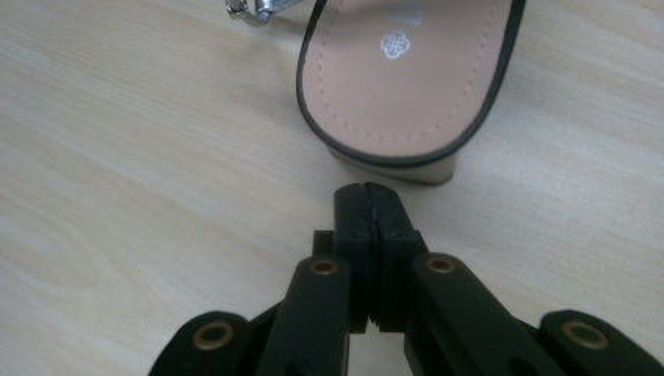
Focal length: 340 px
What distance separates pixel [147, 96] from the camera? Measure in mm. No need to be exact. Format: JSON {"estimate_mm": 160}
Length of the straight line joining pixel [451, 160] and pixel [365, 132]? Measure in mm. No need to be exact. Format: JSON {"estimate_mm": 37}
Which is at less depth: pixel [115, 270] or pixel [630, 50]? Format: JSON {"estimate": "pixel [630, 50]"}
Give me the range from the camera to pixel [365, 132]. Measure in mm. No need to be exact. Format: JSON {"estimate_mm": 115}
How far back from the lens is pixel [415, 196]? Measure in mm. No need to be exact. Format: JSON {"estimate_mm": 134}
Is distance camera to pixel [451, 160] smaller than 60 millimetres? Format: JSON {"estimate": false}
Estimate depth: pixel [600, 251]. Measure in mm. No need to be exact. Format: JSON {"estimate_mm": 121}
